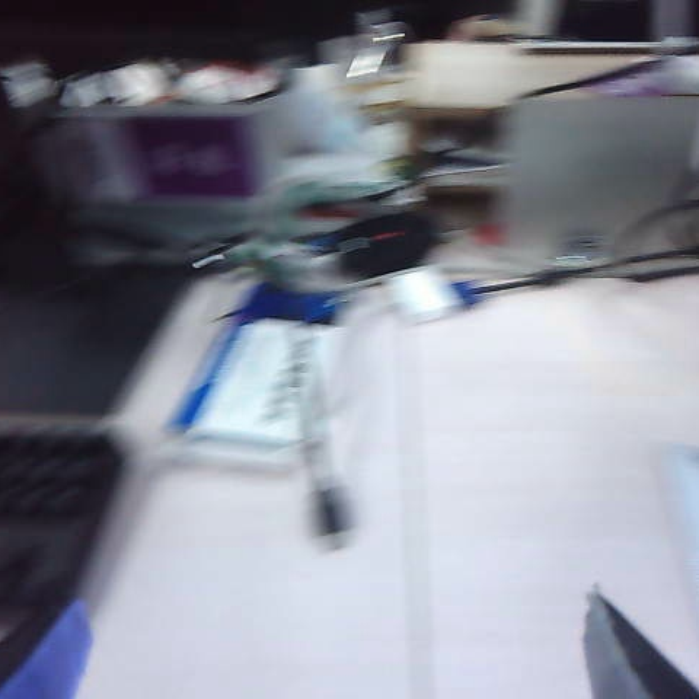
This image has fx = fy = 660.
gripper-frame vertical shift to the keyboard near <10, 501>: 20 cm down
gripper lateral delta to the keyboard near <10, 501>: 23 cm to the left
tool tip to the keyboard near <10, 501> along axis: 25 cm
